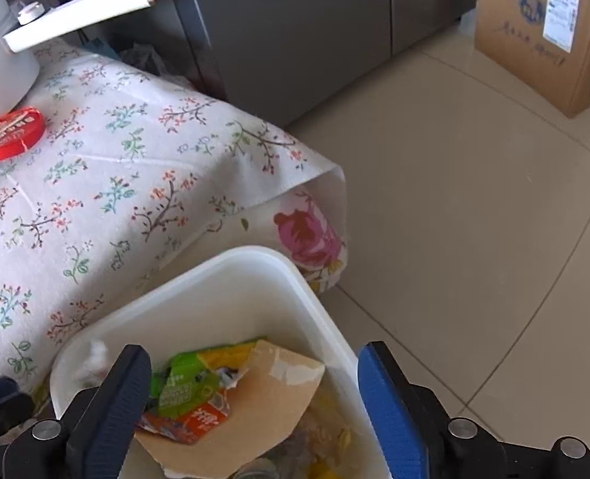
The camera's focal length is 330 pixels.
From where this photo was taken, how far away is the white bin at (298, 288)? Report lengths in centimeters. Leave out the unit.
27.5
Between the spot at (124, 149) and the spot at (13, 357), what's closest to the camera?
spot at (13, 357)
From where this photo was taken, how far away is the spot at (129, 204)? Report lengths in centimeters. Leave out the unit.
27.0
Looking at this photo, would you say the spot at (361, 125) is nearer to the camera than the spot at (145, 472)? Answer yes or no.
no
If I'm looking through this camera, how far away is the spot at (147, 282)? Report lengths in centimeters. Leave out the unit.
29.0
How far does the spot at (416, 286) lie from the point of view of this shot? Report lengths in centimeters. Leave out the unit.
54.2
